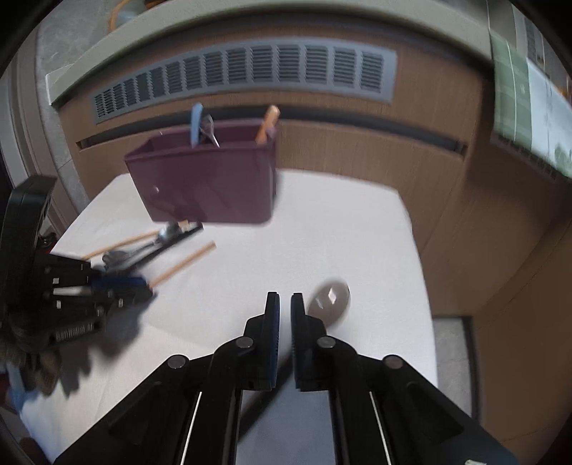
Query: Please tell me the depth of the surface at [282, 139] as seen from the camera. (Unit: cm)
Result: 31.6 centimeters
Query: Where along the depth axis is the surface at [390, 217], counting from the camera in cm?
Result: 28.0 centimeters
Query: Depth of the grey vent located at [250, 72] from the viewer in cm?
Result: 24.2 centimeters
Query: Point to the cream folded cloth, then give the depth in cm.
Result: No cream folded cloth in view, so I can't say.
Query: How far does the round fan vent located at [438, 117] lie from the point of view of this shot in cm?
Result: There isn't a round fan vent in this view.
